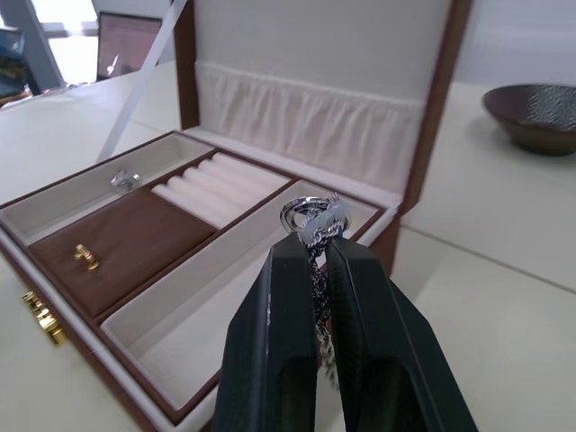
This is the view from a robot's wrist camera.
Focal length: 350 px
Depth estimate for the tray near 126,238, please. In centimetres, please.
Its depth is about 19.3 centimetres.
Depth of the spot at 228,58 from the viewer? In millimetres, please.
298 millimetres.
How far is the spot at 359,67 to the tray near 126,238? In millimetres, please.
182 millimetres or so.
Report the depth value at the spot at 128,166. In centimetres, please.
About 29.2 centimetres.
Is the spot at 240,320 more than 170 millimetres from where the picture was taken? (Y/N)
N
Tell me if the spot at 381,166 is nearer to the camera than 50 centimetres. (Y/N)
Y
